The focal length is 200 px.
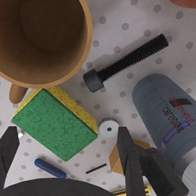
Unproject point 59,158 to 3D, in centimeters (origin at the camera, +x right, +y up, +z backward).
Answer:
(-5.8, -9.1, -30.1)

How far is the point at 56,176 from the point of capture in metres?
0.30

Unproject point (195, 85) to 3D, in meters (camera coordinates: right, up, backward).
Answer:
(0.120, 0.015, -0.266)

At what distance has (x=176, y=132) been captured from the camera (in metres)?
0.16

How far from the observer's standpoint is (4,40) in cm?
15.9

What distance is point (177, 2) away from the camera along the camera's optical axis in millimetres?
206

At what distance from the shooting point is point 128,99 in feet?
0.87

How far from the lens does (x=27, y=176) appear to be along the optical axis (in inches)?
12.27

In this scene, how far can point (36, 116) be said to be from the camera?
0.731ft

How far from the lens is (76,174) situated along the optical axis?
1.041ft

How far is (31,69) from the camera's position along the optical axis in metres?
0.16

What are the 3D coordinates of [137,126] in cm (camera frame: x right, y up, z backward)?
(5.2, -3.9, -28.6)
